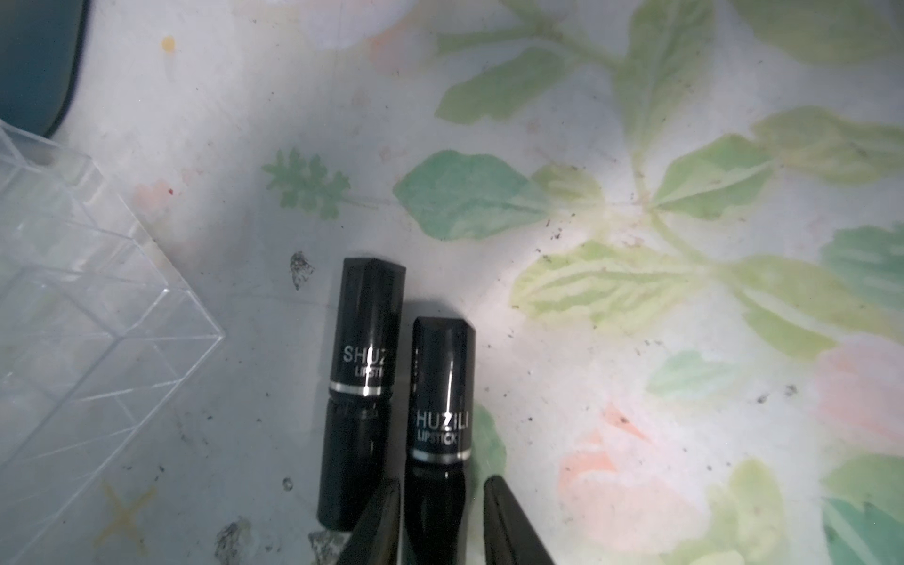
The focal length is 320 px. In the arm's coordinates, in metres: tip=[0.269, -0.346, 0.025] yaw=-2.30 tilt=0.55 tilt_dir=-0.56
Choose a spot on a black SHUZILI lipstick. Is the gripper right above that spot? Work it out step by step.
Black SHUZILI lipstick: pixel (362, 375)
Spot straight below the gripper: (441, 482)
Offset right in the image ≈ -0.023 m
Offset up in the image ≈ 0.029 m
Image right, in the arm's axes = (cos(yaw), sin(yaw)) = (cos(-2.30), sin(-2.30)) = (-0.666, -0.746)
Image up, in the arm's axes = (-sin(yaw), cos(yaw)) = (0.746, -0.666)
Move = offset right * image right + offset up * image up = -0.023 * (-0.666, -0.746) + 0.029 * (0.746, -0.666) = (0.037, -0.002) m
New position = tip + move = (0.269, -0.346) + (0.037, -0.002) = (0.306, -0.348) m
Length of the move = sqrt(0.037^2 + (-0.002)^2) = 0.037 m
Lined up (within 0.02 m)? 0.037 >= 0.02, so no
